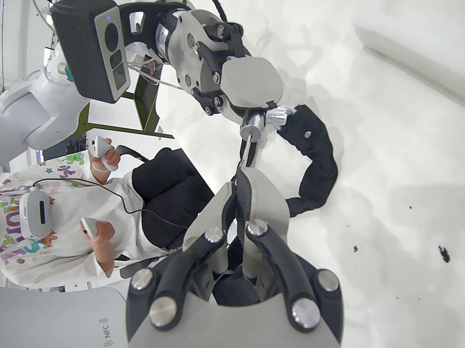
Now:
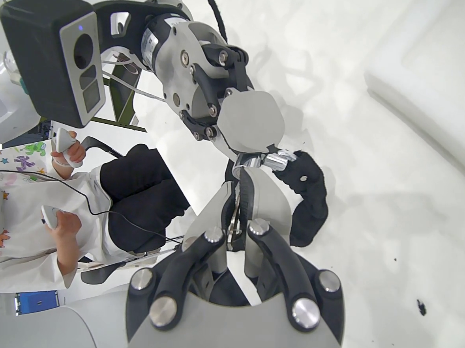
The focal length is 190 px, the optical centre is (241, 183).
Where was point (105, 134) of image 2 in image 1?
[135, 147]
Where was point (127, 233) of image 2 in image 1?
[159, 230]
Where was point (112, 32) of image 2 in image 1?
[132, 30]
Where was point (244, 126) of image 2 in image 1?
[244, 85]
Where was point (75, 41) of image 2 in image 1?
[105, 28]
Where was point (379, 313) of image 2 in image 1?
[401, 266]
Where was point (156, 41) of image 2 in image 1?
[166, 32]
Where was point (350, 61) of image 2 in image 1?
[344, 25]
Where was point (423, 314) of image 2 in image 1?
[447, 261]
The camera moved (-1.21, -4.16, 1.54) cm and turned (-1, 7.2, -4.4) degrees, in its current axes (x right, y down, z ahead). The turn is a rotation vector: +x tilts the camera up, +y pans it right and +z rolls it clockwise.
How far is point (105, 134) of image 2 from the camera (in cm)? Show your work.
Same point in image 1: (135, 147)
Lens distortion: small
With the camera's turn undone = (135, 147) rotated by (1, -7.2, 4.4) degrees = (104, 131)
Disparity in y = 131 − 134 = -3 px, too small to triangulate
Depth by eye ≈ 239.7 cm
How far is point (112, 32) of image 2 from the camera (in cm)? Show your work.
Same point in image 1: (132, 30)
Lens distortion: too large to triangulate
Depth by eye ≈ 14.8 cm
